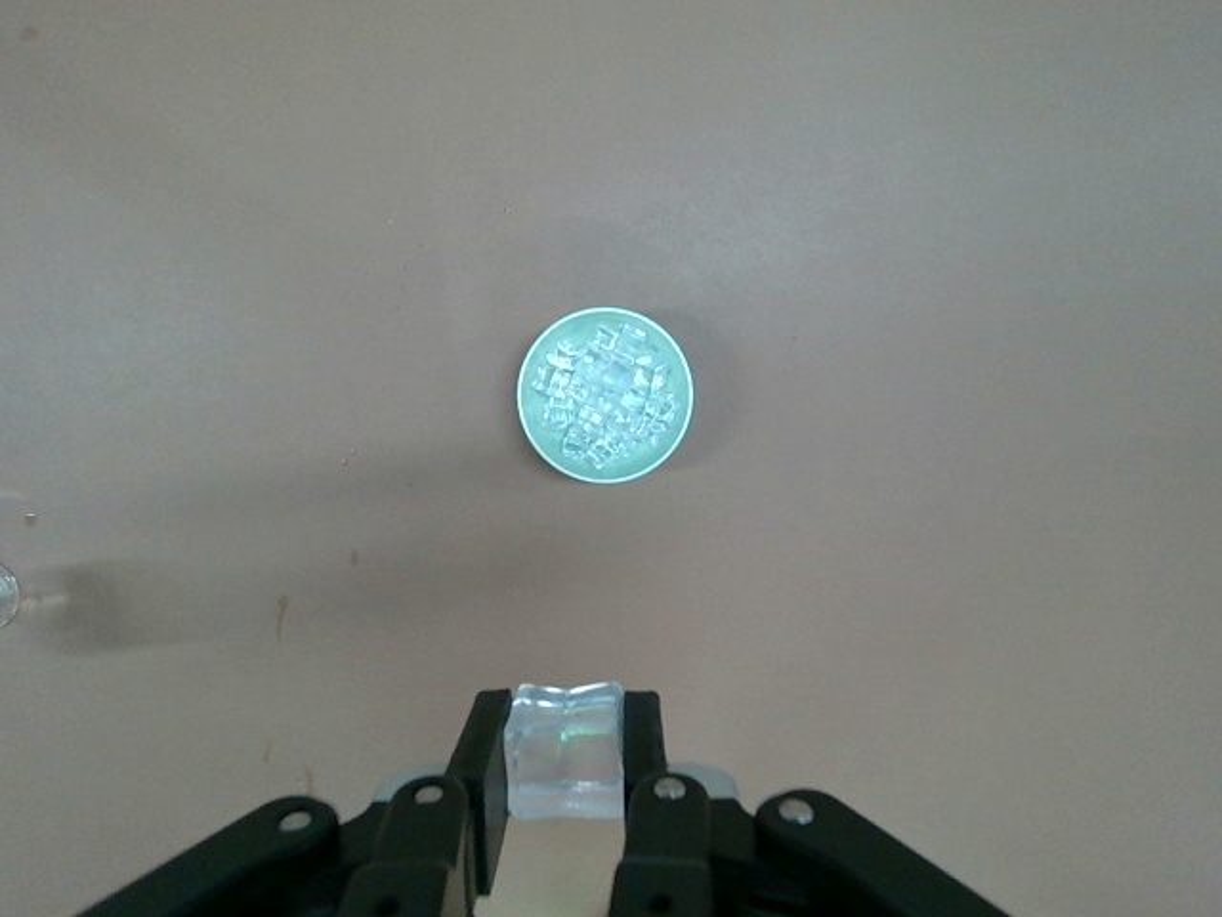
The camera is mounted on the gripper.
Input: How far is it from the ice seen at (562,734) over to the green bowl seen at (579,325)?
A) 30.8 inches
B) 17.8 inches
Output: B
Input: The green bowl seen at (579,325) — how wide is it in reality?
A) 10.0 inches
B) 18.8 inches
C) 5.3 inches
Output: C
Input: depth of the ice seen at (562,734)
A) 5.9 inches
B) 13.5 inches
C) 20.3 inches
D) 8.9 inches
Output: A
